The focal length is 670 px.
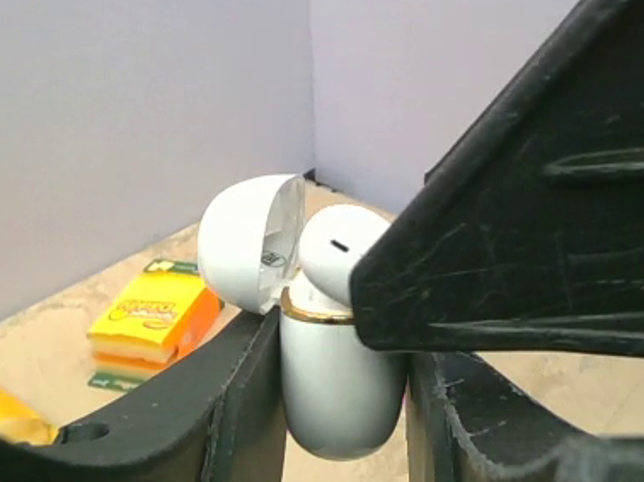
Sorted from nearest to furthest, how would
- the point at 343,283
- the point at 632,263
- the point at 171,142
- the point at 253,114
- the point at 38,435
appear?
the point at 632,263 < the point at 343,283 < the point at 38,435 < the point at 171,142 < the point at 253,114

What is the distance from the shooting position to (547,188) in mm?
83

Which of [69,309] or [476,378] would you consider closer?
[476,378]

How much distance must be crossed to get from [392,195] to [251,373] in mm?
809

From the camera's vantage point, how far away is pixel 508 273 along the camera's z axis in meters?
0.088

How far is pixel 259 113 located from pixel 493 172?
2.576ft

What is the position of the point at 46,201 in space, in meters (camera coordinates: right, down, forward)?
(-0.268, -0.040, 0.675)

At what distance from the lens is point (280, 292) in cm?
12.0

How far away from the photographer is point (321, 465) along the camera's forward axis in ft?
1.682

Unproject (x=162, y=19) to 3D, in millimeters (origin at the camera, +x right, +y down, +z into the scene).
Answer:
(-165, -231, 696)

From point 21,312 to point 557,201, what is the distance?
2.268ft

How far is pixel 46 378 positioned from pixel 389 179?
47.6cm

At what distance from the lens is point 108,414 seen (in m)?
0.082

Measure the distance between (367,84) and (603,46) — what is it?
78.9cm

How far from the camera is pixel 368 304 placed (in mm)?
98

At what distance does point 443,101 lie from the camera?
0.773 meters

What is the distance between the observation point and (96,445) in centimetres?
6.7

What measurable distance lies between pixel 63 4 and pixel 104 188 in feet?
0.626

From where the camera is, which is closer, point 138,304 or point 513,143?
point 513,143

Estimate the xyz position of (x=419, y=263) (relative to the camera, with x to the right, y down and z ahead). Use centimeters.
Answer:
(1.4, 0.3, 9.3)

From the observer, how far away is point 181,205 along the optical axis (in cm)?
80.5

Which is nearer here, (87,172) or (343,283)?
(343,283)

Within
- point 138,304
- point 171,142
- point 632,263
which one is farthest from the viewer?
point 171,142
